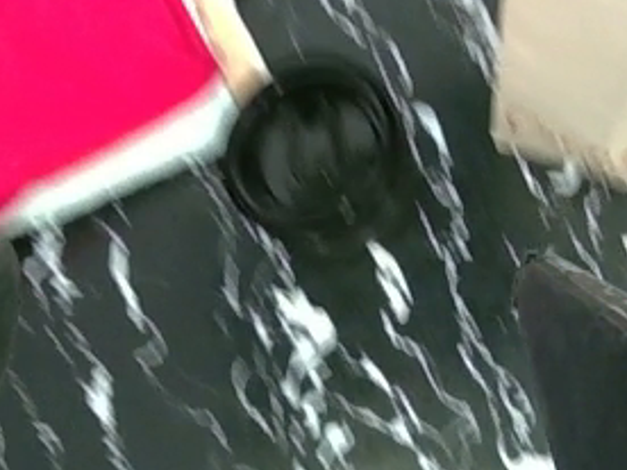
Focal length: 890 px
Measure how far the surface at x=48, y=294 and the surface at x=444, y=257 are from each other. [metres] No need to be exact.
Somewhere around 0.23 m.

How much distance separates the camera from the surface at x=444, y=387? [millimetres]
Roughly 468 mm from the viewpoint.

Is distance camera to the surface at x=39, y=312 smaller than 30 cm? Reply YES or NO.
NO

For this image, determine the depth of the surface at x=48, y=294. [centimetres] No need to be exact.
About 53 cm from the camera.

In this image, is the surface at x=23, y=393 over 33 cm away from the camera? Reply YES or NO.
YES

